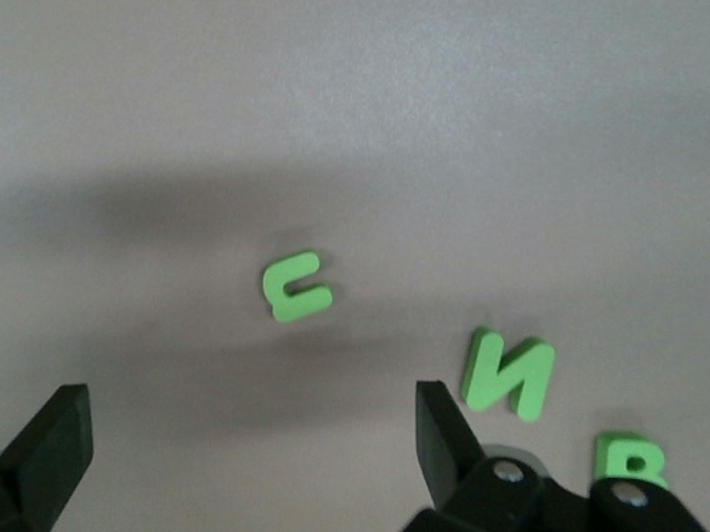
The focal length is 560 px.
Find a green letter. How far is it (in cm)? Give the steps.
Position in the image: (521, 375)
Opposite edges: (466, 366), (547, 383)
Apparent span = √((547 − 466)² + (383 − 366)²) = 83 px
Physical span ≈ 3.2 cm
Depth = focal length × physical span / apparent span = 560 × 3.2 / 83 = 21.6 cm
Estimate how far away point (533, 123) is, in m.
0.214
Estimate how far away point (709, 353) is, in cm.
22.0
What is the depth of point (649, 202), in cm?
21.6
